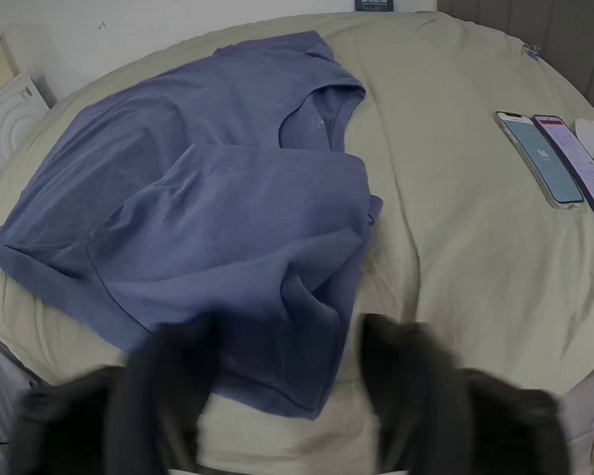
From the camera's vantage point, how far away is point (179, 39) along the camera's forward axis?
0.76 m

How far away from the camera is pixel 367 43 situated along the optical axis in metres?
0.34

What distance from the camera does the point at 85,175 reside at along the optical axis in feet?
0.76

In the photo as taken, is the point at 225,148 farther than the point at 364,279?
Yes

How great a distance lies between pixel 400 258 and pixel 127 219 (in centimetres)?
21.5

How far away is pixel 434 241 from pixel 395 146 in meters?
0.10

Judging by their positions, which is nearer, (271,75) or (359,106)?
(359,106)

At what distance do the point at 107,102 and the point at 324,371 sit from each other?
24.51 inches

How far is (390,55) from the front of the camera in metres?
0.30

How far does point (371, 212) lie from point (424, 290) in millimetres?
62

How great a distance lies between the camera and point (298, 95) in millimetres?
246

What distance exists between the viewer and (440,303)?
12.7 centimetres

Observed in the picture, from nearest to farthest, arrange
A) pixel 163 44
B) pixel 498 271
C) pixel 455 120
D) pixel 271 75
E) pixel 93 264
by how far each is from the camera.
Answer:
pixel 498 271
pixel 93 264
pixel 455 120
pixel 271 75
pixel 163 44

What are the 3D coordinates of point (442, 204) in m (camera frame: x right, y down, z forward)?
(0.111, -0.023, 0.162)

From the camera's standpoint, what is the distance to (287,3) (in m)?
0.68

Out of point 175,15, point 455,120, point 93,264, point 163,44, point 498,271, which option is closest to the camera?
point 498,271

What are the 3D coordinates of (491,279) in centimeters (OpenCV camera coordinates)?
(13.0, 3.1, 12.8)

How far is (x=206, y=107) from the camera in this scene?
0.27 meters

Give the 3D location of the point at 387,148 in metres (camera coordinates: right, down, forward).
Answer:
(0.082, -0.079, 0.198)

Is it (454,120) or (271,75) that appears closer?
(454,120)

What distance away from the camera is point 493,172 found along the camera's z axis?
0.17m

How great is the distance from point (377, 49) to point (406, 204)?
33.4 cm
